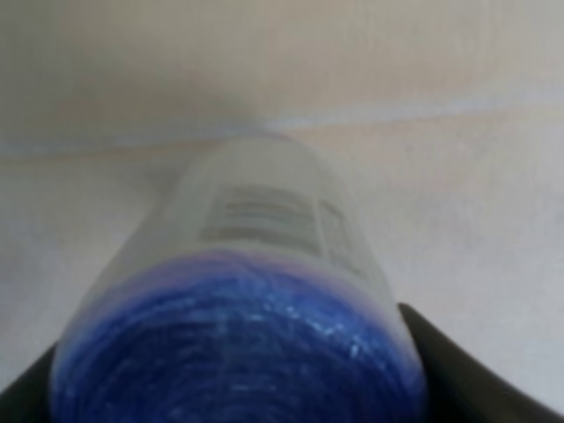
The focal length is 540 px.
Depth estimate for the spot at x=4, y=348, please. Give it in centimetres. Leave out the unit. 22.5
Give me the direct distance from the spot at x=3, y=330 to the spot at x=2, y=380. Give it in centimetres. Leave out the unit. 2.2
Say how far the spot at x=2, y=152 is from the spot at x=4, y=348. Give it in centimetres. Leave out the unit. 8.1
